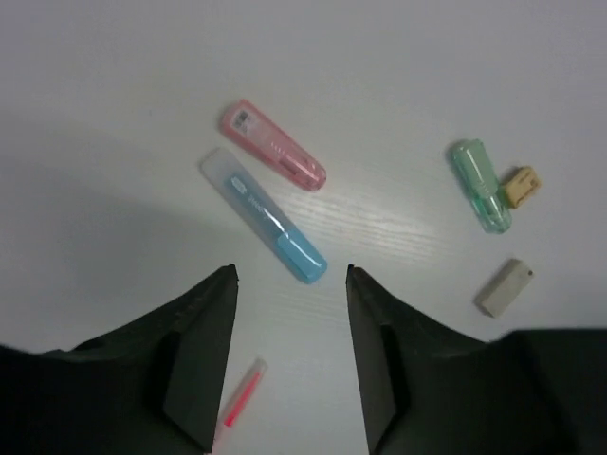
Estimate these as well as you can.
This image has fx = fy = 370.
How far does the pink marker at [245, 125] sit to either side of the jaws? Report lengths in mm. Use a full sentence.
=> The left-right offset of the pink marker at [245, 125] with respect to the end effector is 35 mm left.
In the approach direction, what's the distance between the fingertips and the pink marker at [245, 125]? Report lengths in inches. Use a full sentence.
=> The along-axis distance from the fingertips to the pink marker at [245, 125] works out to 5 in.
